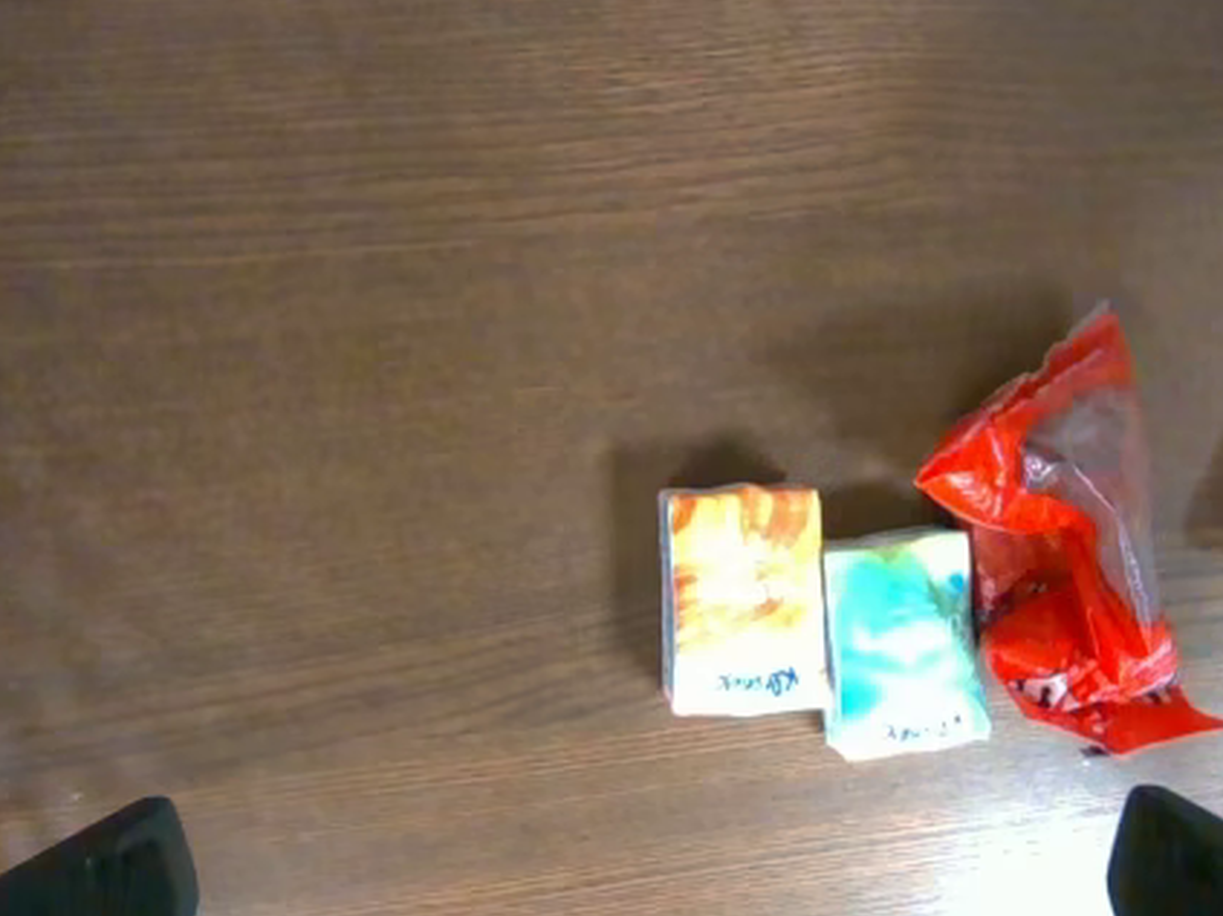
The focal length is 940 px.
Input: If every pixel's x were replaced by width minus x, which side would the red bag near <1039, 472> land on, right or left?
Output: left
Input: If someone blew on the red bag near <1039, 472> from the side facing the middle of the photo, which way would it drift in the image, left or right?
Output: right
